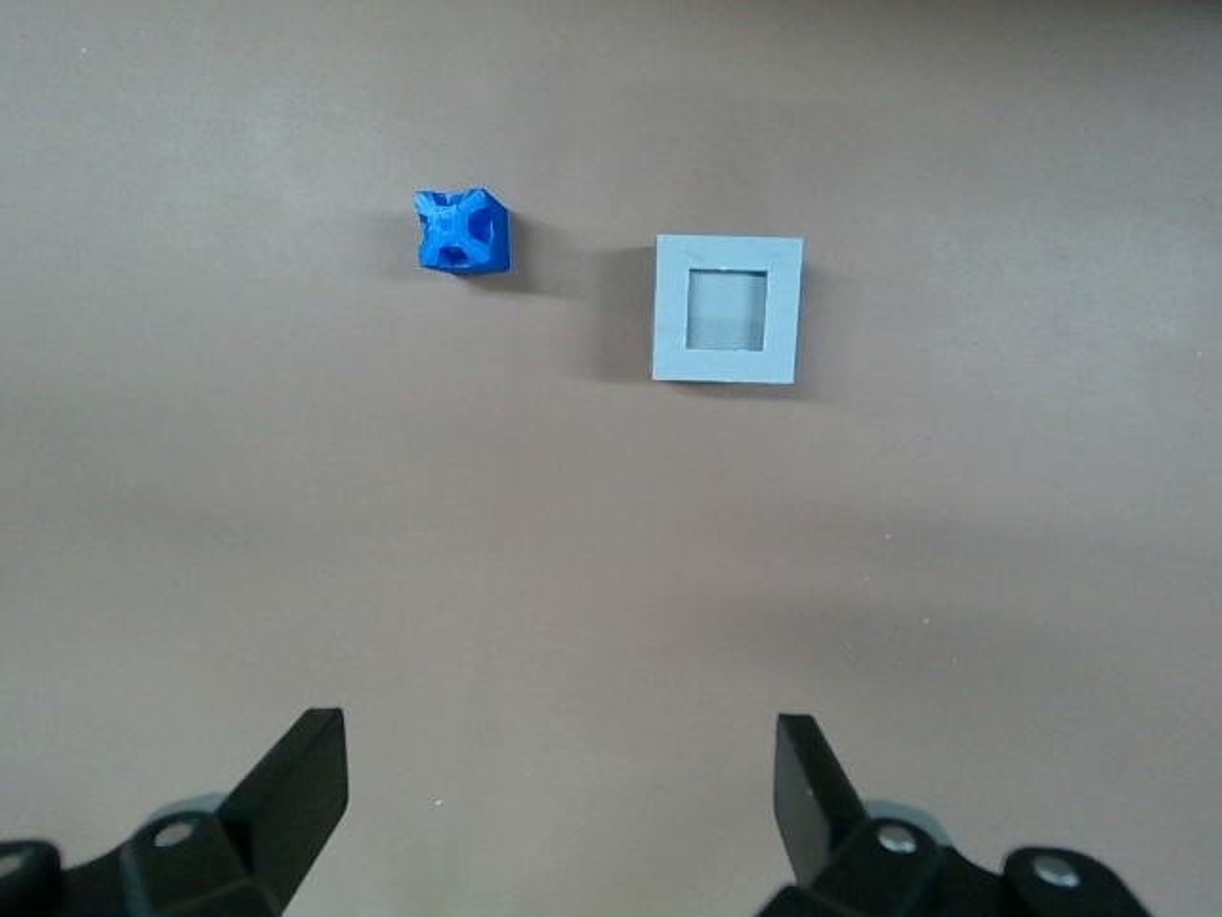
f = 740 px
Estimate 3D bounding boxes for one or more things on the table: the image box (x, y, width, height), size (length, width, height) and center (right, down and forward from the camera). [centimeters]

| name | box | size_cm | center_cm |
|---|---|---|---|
| blue plastic cube | [414, 187, 98, 88] | [4.9, 4.8, 8.9] | [-9.3, -14.6, 48.9] |

